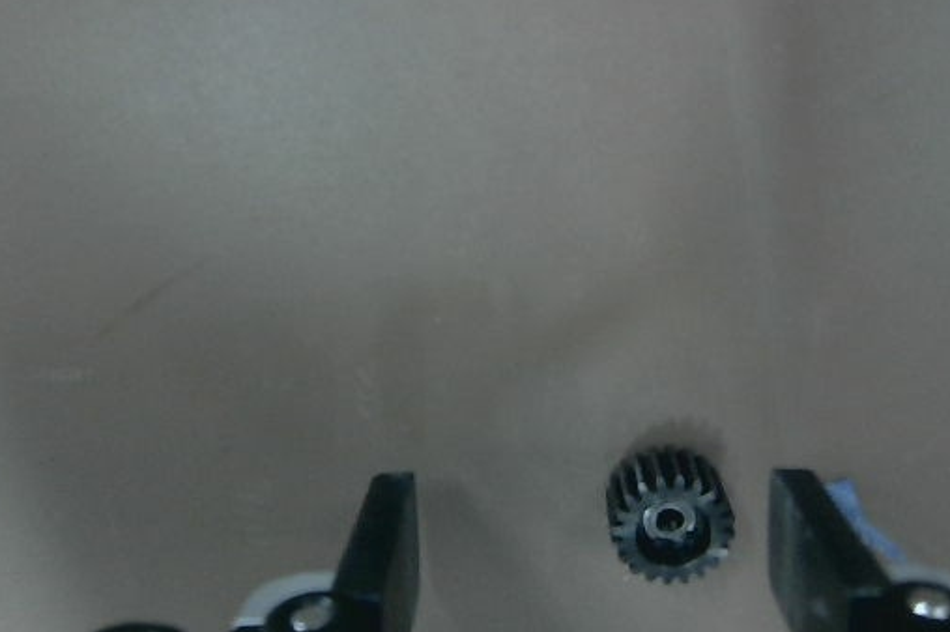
Measure the sideways offset of the smaller black gear at (664, 496) from the jaws. In millimetres, please. Tell me briefly. Answer: Around 13 millimeters right.
What is the depth value of the smaller black gear at (664, 496)? In millimetres, please. Tell me briefly. Answer: About 153 millimeters from the camera.
